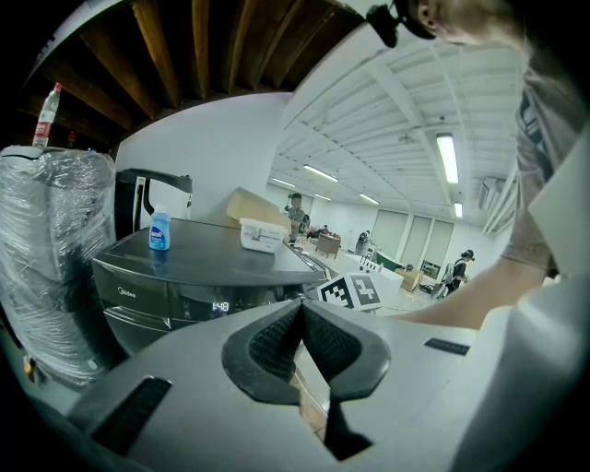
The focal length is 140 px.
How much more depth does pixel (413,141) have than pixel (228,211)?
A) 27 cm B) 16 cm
A
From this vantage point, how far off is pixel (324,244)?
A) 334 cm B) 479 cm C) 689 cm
B
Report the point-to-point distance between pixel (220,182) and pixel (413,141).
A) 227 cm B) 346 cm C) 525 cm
A
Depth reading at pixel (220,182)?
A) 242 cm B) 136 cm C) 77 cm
B
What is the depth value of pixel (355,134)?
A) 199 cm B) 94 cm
A
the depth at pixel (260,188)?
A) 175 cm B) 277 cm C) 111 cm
A
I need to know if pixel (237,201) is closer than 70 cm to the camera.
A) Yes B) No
B
